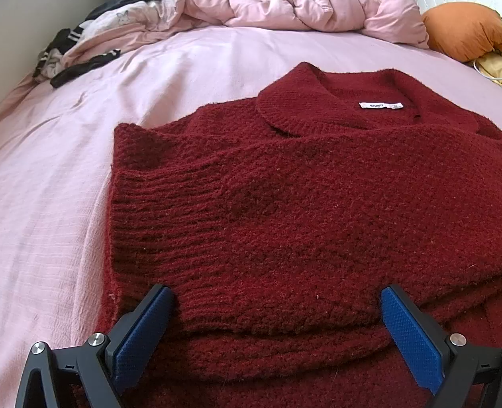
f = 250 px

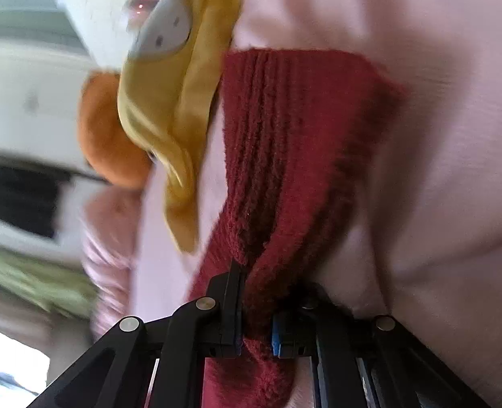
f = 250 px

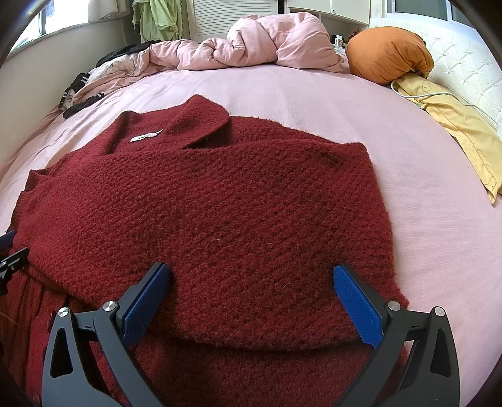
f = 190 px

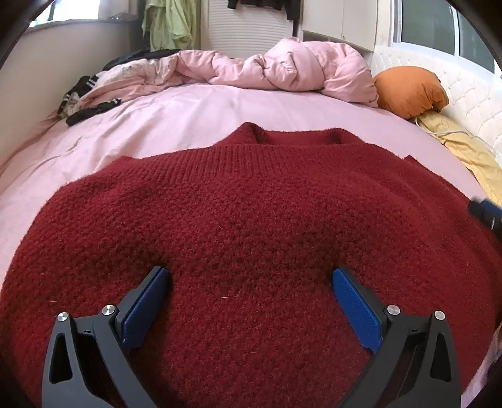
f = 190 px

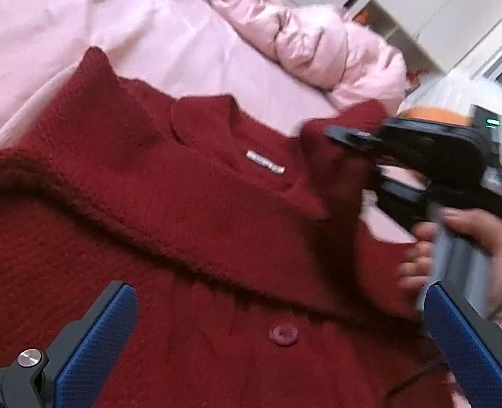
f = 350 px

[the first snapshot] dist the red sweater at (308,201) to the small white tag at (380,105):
19 centimetres
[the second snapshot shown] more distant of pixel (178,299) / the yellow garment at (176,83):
pixel (178,299)
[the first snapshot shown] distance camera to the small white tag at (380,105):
23 centimetres
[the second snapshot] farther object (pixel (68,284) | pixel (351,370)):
pixel (68,284)
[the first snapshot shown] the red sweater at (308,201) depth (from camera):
13 centimetres
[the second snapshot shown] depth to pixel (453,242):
5 centimetres
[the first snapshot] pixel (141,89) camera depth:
30 centimetres
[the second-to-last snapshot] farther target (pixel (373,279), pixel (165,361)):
pixel (373,279)
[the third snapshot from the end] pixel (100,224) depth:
11 centimetres
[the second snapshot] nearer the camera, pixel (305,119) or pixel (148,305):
pixel (305,119)
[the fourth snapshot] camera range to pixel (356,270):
10 centimetres
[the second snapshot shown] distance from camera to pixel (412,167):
6 centimetres
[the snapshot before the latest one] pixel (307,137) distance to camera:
26 centimetres
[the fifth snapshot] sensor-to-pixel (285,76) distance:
83 centimetres
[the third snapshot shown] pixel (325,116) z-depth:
24 centimetres
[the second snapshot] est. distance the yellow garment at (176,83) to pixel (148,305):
42 centimetres
